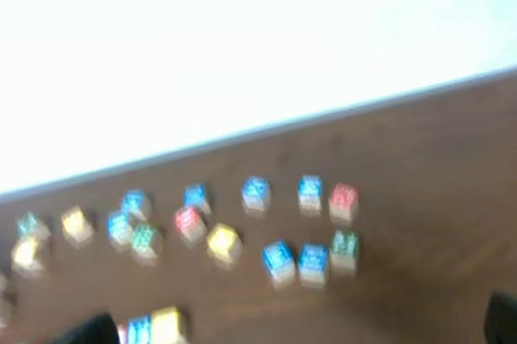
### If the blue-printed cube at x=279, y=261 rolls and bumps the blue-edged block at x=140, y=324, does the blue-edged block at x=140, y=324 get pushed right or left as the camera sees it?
left

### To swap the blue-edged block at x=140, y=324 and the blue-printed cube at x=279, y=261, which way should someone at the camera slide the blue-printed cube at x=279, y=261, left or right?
left

